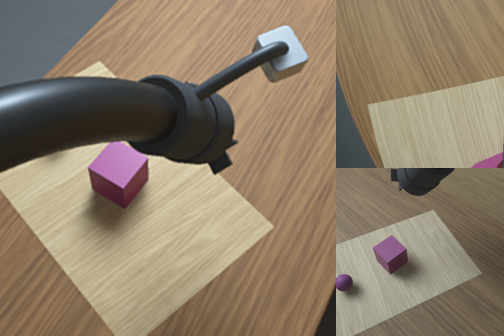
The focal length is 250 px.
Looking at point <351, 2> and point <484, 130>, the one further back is point <351, 2>.
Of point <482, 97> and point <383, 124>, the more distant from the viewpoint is point <383, 124>.
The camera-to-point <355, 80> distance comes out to 42.7 cm.
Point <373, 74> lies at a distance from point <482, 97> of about 18.8 cm.
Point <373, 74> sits 39.5 cm from the camera.
